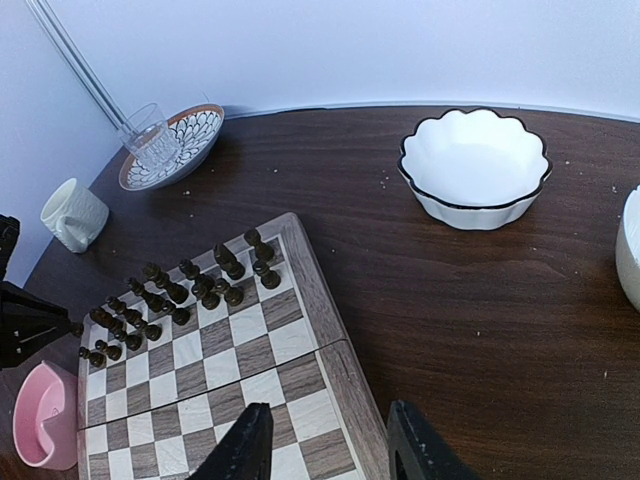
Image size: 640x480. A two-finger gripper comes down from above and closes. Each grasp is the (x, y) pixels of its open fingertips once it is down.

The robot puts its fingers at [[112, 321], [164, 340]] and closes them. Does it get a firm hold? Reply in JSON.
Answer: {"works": false, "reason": "blocked"}

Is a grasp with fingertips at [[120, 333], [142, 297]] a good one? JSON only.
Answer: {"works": true}

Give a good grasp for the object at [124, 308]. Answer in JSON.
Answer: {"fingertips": [[134, 291], [136, 336]]}

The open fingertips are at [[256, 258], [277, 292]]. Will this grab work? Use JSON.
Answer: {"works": false, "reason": "blocked"}

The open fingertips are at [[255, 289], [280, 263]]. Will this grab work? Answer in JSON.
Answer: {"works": true}

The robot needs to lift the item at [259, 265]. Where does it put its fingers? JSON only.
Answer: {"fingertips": [[251, 289], [282, 262]]}

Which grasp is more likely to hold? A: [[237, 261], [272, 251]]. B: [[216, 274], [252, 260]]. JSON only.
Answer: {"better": "B", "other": "finger_hits_object"}

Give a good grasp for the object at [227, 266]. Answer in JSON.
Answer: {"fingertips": [[218, 272], [251, 262]]}

